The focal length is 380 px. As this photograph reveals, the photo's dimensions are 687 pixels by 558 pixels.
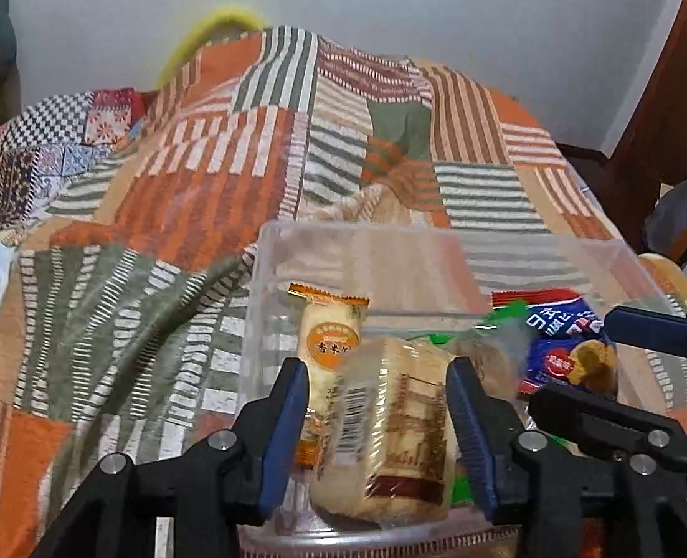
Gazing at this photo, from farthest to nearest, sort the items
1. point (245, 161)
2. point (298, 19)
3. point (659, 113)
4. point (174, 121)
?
point (659, 113)
point (298, 19)
point (174, 121)
point (245, 161)

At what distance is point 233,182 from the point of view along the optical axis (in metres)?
0.361

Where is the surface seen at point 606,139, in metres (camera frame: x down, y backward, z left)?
(-0.857, -1.817, -1.590)

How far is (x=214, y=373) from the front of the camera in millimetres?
204

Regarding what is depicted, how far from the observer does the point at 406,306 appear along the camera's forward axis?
270 millimetres

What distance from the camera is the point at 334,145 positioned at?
0.428m

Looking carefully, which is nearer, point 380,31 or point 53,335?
point 53,335

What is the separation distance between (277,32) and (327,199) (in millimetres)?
384

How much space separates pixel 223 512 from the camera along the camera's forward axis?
6.0cm

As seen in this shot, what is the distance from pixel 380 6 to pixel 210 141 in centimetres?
117.1

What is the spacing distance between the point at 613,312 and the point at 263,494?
0.173 m

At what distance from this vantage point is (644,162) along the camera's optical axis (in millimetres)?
1577

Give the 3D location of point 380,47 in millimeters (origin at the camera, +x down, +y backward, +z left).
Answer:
(-895, -1286, -125)

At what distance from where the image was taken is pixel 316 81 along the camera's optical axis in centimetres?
46.2

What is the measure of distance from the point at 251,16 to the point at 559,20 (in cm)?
132.1

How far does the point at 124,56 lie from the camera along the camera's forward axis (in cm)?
105.2

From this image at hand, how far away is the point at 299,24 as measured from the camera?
115.5 centimetres

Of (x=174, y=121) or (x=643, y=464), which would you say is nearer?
(x=643, y=464)

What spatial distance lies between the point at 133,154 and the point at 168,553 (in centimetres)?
43.2

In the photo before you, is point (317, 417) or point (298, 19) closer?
point (317, 417)

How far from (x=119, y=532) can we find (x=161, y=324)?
16.7 cm

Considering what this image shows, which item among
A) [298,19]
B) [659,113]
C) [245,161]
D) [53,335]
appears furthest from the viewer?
[659,113]

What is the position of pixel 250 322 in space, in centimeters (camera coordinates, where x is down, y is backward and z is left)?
(1.8, -15.7, 3.9)
